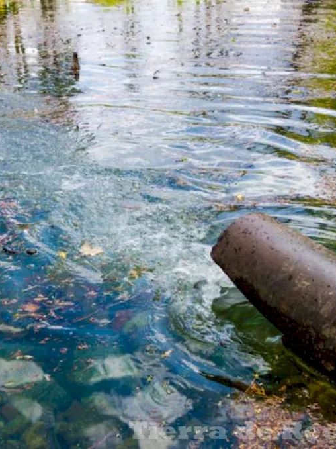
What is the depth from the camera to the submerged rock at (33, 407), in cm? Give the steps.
Edges: (13, 396), (48, 422)
Real size across the line of sight ≈ 26.2 cm
Size in the image = √((48 − 13)² + (422 − 396)²) = 44 px
Focal length ≈ 500 px
Depth = focal length × real size / size in the image = 500 × 26.2 / 44 = 297.7 cm
